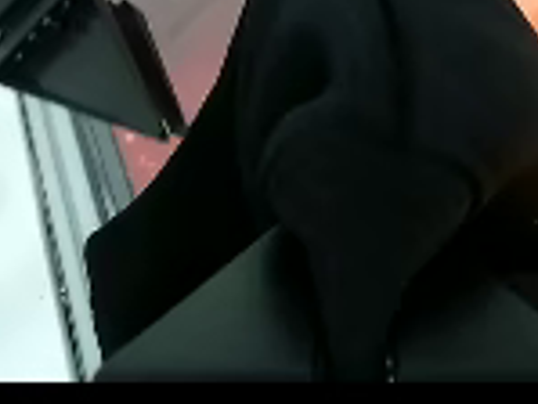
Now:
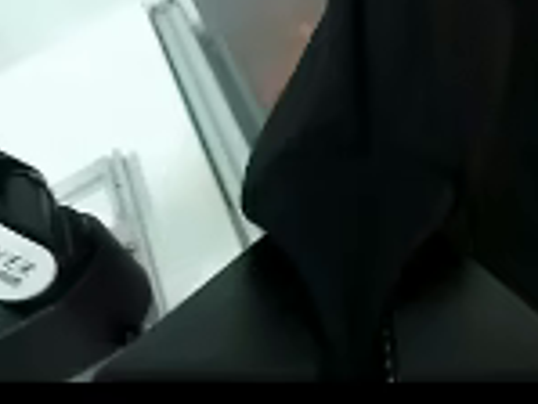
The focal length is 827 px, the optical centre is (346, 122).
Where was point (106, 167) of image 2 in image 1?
out of view
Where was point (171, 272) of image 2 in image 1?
out of view
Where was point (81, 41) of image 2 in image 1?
out of view
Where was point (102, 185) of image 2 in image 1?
out of view
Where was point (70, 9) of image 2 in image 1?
out of view
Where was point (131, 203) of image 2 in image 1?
out of view
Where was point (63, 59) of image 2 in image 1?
out of view
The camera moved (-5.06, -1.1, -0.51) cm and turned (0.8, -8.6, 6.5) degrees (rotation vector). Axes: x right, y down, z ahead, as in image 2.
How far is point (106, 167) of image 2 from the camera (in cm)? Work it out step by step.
Same point in image 1: out of view, so can't triangulate
Estimated depth ≈ 88.8 cm
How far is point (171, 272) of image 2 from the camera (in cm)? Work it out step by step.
Same point in image 1: out of view, so can't triangulate
Estimated depth ≈ 72.7 cm
